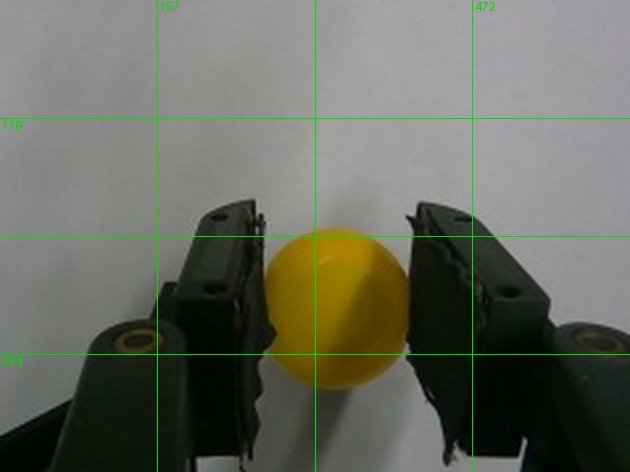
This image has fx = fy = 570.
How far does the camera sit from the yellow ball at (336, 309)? 3.6 in
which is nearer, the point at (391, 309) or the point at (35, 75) the point at (391, 309)
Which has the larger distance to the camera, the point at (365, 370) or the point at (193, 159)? the point at (193, 159)
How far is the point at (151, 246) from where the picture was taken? 5.2 in
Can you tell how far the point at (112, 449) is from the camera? 2.0 in
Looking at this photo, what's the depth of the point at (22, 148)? 5.4 in
